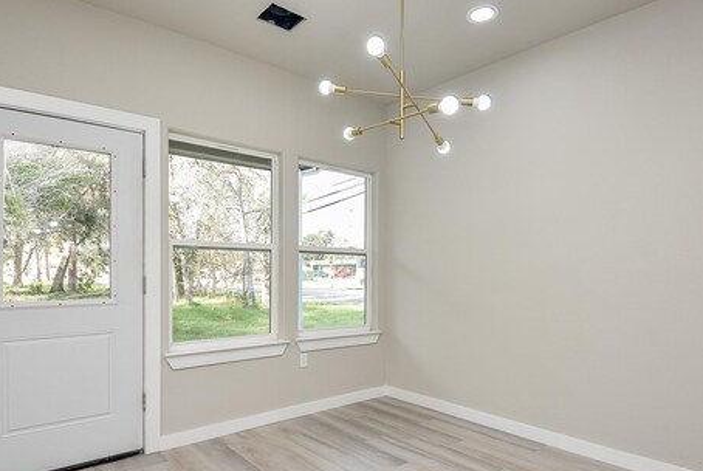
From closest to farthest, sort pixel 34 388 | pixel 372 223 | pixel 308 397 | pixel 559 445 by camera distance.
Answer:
pixel 34 388, pixel 559 445, pixel 308 397, pixel 372 223

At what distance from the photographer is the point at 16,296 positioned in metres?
2.48

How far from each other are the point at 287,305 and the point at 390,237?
4.29ft

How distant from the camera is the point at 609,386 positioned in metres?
2.85

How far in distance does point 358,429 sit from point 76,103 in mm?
2907

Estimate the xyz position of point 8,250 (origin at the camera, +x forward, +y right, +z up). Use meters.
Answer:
(2.48, -1.93, -0.09)

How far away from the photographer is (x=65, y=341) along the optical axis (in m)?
2.61

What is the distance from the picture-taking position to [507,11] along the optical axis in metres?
2.94

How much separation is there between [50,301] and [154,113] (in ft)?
4.47

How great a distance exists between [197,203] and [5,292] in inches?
51.2

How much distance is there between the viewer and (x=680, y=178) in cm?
267

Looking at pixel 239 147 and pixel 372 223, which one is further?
pixel 372 223

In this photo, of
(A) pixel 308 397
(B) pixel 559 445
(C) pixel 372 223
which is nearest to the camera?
(B) pixel 559 445

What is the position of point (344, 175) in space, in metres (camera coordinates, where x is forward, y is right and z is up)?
(4.29, -0.07, 0.55)

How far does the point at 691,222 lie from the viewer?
2616 millimetres

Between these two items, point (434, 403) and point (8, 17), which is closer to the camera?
point (8, 17)

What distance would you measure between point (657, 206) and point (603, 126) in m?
0.63

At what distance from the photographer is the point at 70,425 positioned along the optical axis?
2570 mm

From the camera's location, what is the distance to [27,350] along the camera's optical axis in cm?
247

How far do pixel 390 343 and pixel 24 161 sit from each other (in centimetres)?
320

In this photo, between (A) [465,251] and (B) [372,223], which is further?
(B) [372,223]

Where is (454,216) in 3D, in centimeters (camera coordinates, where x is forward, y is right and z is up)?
(383, 87, 15)

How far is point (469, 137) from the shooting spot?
3738 millimetres
